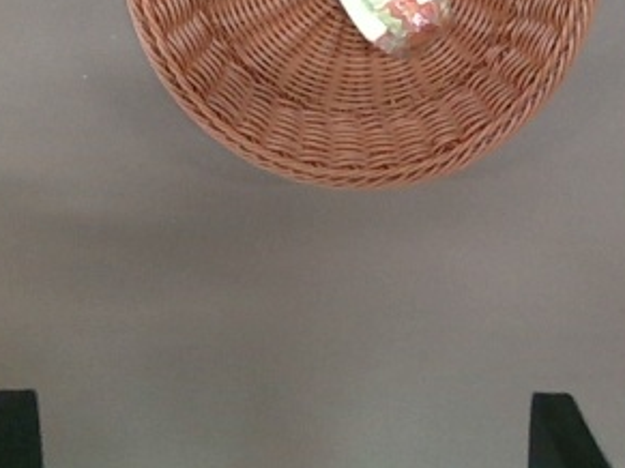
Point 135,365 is 0.0 cm above the table.
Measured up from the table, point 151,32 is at 5.1 cm.
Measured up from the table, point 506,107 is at 5.1 cm.
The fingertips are 42.8 cm off the table.
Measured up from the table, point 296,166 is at 5.2 cm.
